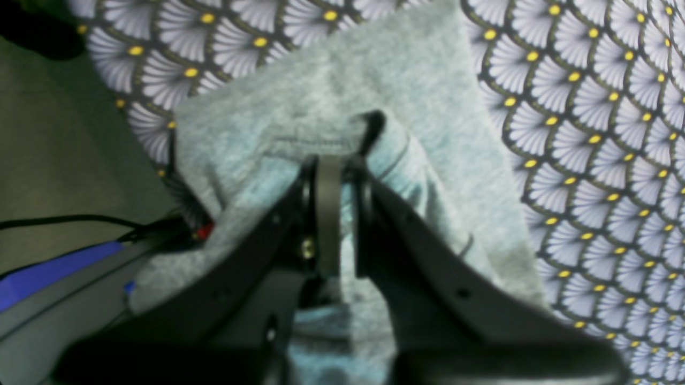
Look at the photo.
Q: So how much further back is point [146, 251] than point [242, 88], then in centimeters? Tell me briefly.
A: From the viewpoint, point [146, 251] is farther than point [242, 88] by approximately 11.1 centimetres.
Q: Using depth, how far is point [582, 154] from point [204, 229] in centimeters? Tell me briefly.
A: Measured point to point, point [582, 154] and point [204, 229] are 22.8 centimetres apart.
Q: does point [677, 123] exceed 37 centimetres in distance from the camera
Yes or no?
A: no
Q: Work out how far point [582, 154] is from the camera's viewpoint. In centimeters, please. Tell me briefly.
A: The z-distance from the camera to point [582, 154] is 17.7 centimetres.
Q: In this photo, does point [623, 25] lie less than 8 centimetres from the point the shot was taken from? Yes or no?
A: no
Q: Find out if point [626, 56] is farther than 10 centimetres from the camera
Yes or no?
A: yes
